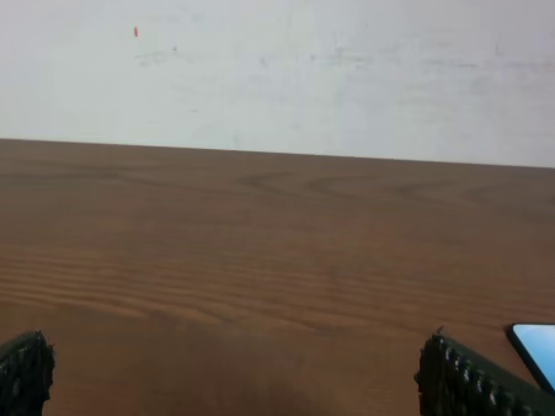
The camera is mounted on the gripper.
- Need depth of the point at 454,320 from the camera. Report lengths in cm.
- 34.3 centimetres
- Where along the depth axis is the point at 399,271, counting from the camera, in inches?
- 15.5 inches
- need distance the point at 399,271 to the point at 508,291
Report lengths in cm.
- 9.6 centimetres
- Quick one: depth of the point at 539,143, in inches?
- 24.5 inches
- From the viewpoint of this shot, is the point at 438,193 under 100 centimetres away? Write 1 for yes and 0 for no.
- 1
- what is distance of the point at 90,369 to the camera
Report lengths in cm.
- 27.0 centimetres
